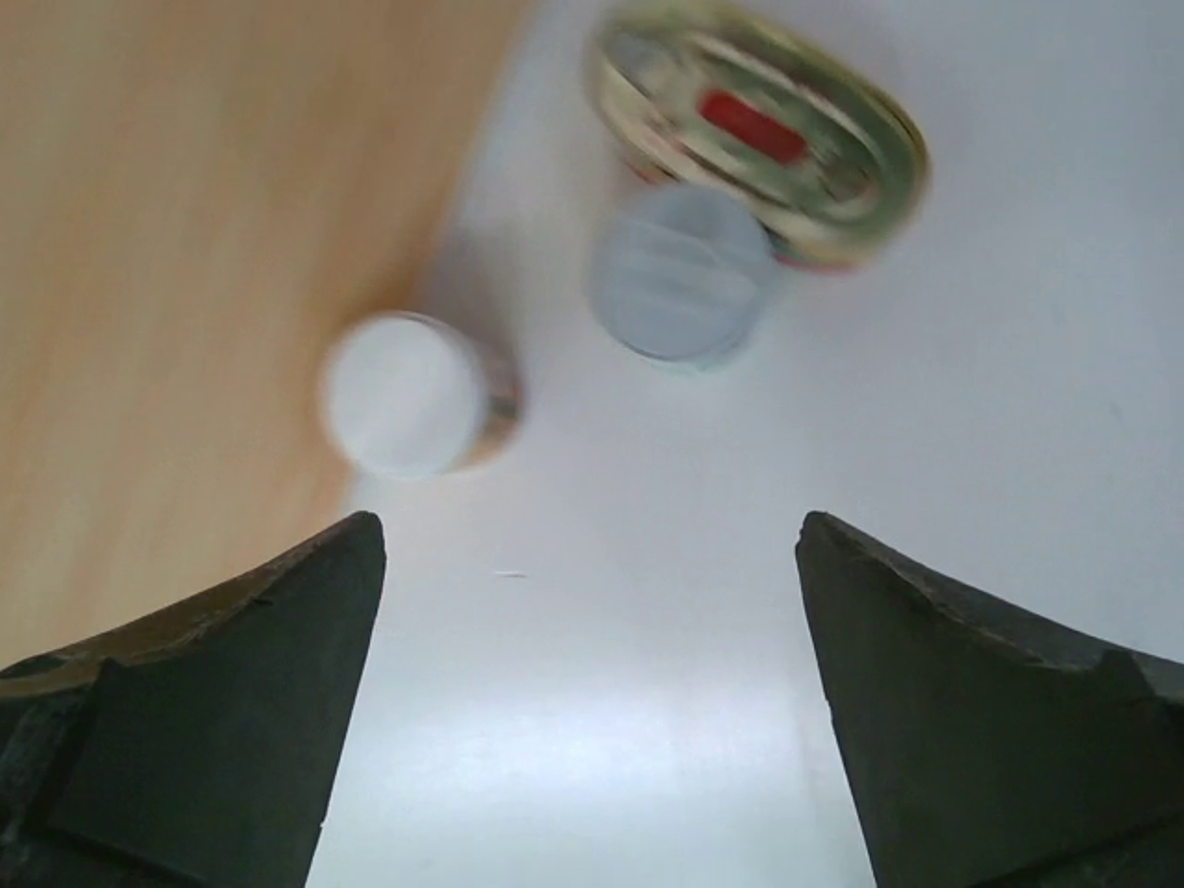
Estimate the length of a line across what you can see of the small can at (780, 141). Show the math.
Actual size ≈ 14.7 cm
Edges: (598, 31), (908, 219)
Size in pixels = √((908 − 598)² + (219 − 31)²) = 363 px
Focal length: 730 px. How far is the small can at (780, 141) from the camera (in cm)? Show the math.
Depth = focal length × actual size ÷ size in pixels = 730 × 14.7 ÷ 363 = 29.6 cm
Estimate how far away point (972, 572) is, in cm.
31.3
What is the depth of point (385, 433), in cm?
28.4
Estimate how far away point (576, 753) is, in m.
0.346
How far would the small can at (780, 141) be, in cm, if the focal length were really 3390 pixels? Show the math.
Depth = focal length × actual size ÷ size in pixels = 3390 × 14.7 ÷ 363 = 137.3 cm
